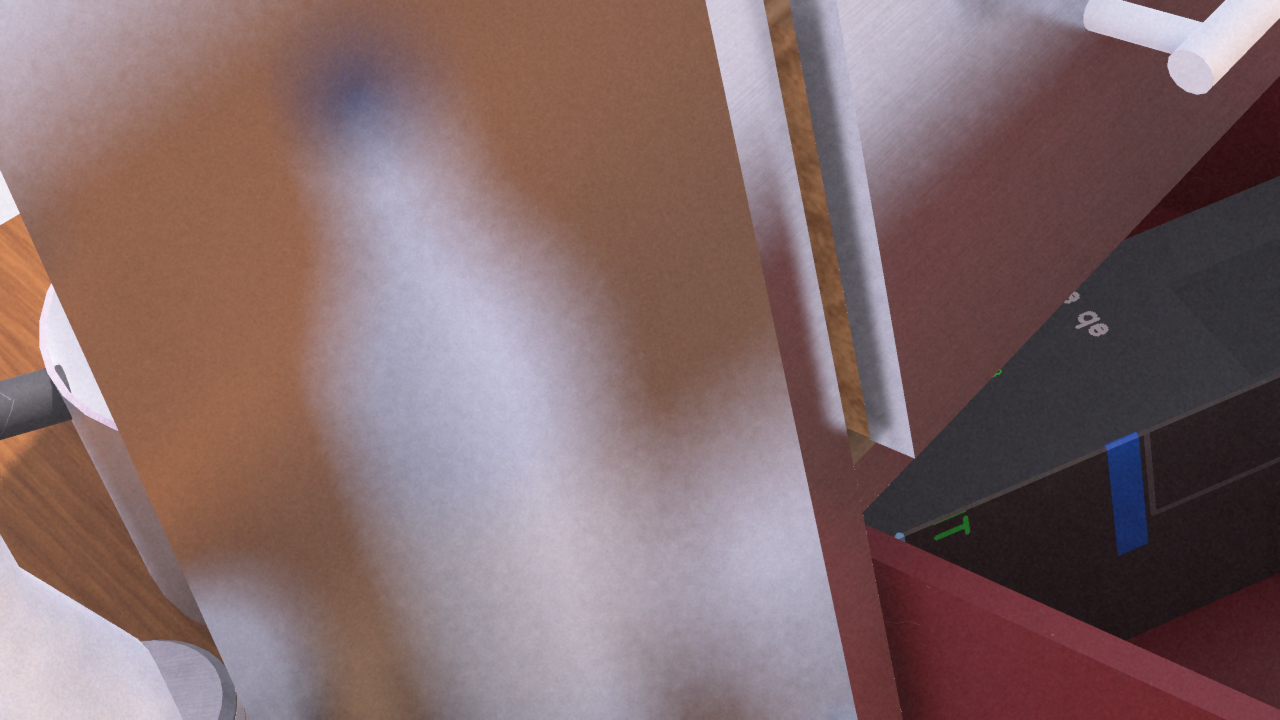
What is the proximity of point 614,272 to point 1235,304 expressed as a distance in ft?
0.707

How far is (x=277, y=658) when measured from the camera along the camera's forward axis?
2.722ft

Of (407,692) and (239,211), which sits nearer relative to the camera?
(239,211)

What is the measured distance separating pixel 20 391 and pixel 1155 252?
46.4 cm

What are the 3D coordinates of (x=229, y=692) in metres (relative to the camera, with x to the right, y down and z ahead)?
(-0.153, 0.124, 0.937)

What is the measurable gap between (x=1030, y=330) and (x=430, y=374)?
0.500 ft

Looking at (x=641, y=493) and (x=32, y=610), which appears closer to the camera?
(x=641, y=493)

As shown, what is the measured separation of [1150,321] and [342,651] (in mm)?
274

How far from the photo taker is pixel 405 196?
0.578 metres

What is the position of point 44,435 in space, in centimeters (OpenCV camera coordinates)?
(-26.6, 3.4, 112.5)

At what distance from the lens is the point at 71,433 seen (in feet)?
3.682

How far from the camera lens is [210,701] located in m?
0.933

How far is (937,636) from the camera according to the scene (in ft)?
1.938

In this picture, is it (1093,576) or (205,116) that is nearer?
(205,116)

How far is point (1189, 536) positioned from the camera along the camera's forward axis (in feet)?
2.221

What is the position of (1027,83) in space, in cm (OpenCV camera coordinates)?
(8.2, -5.8, 53.1)

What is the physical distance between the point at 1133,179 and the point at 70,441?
0.655 meters

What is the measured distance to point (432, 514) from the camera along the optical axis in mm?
677

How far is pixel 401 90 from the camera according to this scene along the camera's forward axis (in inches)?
21.65

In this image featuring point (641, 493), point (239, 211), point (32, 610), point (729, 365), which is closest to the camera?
point (729, 365)

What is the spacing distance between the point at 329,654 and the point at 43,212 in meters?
0.169

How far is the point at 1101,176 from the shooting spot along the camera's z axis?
0.569 metres

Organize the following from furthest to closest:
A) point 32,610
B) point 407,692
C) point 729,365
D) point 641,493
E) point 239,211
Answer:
point 407,692 > point 32,610 > point 239,211 > point 641,493 > point 729,365
